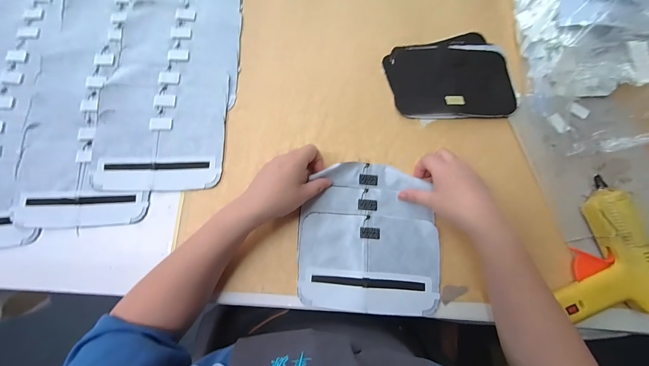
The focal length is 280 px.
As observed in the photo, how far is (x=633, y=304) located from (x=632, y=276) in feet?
0.133

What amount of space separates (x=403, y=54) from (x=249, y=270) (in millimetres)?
435

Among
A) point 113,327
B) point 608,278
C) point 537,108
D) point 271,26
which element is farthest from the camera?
point 271,26

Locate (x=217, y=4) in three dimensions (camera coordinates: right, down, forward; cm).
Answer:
(-19.9, -33.1, 52.2)

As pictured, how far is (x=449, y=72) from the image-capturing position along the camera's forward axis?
47.7 centimetres

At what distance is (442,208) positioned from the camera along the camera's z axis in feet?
1.192

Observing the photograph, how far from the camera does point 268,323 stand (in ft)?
1.401

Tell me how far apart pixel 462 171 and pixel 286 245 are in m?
0.261

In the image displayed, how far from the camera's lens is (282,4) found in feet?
1.709

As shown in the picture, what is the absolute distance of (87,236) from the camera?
412 millimetres

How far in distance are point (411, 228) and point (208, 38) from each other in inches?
18.50

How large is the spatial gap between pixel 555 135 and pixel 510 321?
0.304m

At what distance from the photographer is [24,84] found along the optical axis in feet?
1.540

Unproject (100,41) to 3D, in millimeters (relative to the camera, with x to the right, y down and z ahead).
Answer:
(-390, -245, 489)

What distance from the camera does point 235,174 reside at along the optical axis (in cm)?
43.4

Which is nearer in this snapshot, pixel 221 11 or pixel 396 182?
pixel 396 182

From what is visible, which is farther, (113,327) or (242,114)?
(242,114)

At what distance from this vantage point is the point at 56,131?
442mm

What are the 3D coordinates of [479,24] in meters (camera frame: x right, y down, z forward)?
(0.283, -0.289, 0.514)

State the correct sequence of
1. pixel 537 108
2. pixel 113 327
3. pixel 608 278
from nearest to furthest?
pixel 113 327, pixel 608 278, pixel 537 108

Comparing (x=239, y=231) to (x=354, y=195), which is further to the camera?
(x=354, y=195)

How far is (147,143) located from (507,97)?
58.1 cm

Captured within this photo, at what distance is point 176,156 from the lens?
432 millimetres
